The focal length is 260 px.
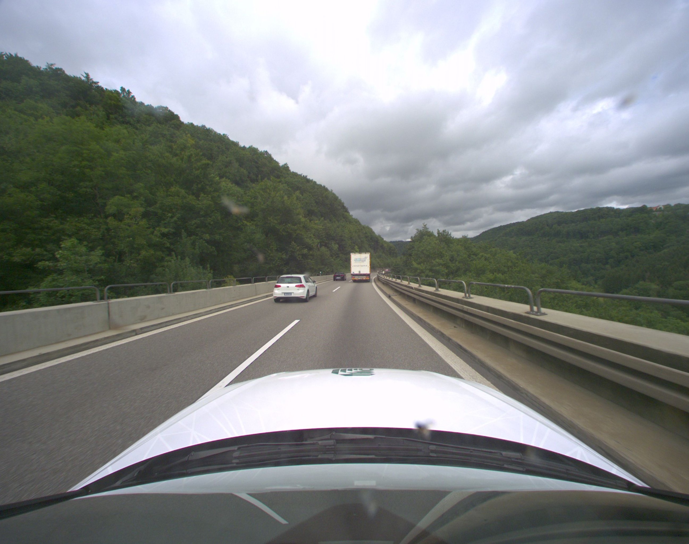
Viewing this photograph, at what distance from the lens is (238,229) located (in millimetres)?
41385

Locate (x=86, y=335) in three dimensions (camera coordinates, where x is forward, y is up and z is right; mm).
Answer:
(5905, -1471, -6018)

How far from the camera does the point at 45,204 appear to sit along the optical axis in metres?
20.5

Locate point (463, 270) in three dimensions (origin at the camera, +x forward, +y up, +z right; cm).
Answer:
(6472, 3, 2867)

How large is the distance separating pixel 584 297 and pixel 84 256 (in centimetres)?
6883

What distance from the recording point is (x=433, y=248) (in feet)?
208

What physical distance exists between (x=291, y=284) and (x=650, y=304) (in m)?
63.0

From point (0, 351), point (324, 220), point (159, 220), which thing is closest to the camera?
point (0, 351)

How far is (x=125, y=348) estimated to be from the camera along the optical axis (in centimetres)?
532

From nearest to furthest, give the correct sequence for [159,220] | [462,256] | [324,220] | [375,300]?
1. [375,300]
2. [159,220]
3. [462,256]
4. [324,220]

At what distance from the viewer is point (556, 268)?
208ft

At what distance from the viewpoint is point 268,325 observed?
7.31m

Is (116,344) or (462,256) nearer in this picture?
(116,344)

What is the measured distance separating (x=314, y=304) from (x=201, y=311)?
4.62 meters

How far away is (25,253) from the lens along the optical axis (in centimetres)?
1654

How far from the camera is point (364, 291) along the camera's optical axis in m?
19.6

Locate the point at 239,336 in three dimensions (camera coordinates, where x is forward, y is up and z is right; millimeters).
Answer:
(5981, -1523, -2549)

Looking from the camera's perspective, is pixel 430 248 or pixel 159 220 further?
pixel 430 248

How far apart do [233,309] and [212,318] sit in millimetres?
2009

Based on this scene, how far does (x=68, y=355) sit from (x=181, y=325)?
2740 millimetres

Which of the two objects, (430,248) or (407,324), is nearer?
(407,324)

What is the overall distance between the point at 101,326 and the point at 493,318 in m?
8.77

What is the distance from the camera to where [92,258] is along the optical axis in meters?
17.1
